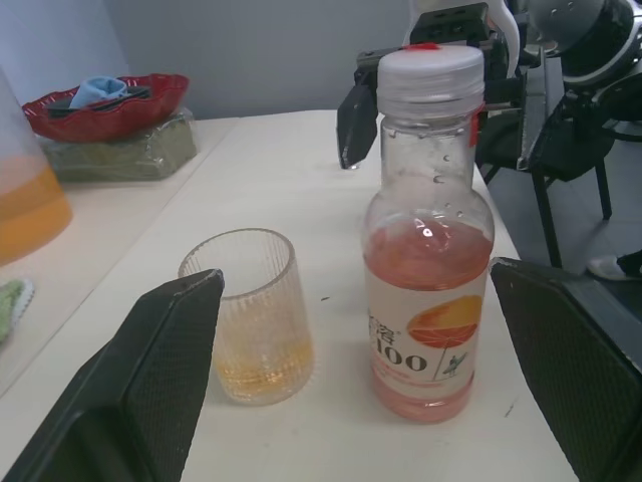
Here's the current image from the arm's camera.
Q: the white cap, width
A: Around 37 mm, I'd say.
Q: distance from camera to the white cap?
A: 136 mm or so.
